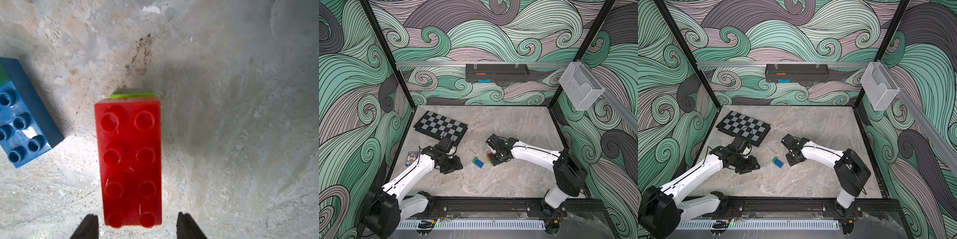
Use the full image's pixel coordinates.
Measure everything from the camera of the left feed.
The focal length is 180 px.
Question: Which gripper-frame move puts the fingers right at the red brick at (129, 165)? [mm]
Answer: Left: 2 millimetres, up: 26 millimetres, forward: 13 millimetres

